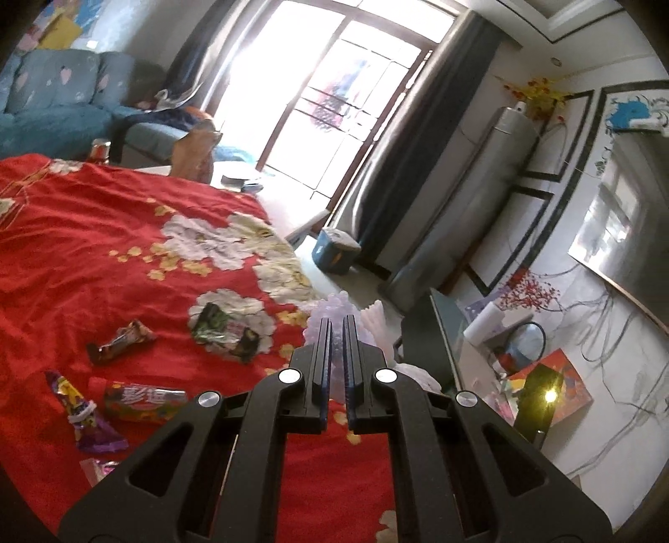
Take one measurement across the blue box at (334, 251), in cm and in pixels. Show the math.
True size ≈ 31.0 cm
Edges: (316, 240), (352, 263)
Size in pixels = sqrt((352 - 316)^2 + (263 - 240)^2) = 43 px
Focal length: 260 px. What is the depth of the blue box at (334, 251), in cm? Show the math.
Distance from the camera = focal length * true size / size in pixels = 260 * 31.0 / 43 = 187.4 cm
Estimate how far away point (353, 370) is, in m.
0.084
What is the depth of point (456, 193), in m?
1.612
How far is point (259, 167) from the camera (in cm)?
223.0
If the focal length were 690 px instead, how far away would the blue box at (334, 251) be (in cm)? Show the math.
Distance from the camera = focal length * true size / size in pixels = 690 * 31.0 / 43 = 497.4 cm
